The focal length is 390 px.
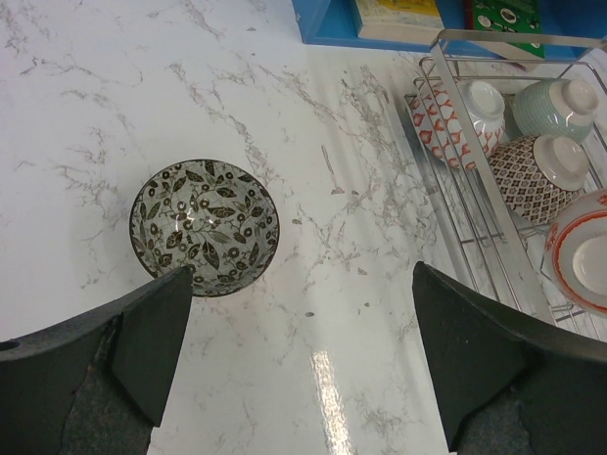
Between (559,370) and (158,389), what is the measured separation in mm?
105

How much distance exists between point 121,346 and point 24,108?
1.183 feet

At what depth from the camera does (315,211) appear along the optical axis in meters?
0.407

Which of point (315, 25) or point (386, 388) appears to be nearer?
point (386, 388)

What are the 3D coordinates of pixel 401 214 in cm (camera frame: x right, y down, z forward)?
(11.3, -1.5, 44.0)

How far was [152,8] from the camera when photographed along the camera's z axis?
429 mm

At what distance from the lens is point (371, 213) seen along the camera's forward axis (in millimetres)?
427

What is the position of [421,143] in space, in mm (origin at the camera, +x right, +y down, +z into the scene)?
(139, -100, 452)

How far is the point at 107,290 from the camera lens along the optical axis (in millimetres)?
322

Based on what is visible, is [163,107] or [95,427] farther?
[163,107]

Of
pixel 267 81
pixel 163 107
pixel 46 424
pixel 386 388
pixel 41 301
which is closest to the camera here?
pixel 46 424

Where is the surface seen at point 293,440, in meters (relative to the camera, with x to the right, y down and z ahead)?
(-0.009, 0.183, 0.327)

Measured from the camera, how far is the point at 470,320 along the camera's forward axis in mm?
97

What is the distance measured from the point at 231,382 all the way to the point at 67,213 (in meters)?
0.204

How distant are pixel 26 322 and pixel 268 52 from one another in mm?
371

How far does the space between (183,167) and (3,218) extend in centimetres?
15.4

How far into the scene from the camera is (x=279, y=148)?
419mm

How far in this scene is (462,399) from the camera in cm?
10.3

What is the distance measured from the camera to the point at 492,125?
42.9 cm

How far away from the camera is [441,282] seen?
0.394 ft

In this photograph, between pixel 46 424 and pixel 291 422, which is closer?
pixel 46 424

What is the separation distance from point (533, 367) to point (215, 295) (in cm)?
24.8

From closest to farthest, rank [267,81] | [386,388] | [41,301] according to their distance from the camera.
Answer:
[41,301] → [386,388] → [267,81]
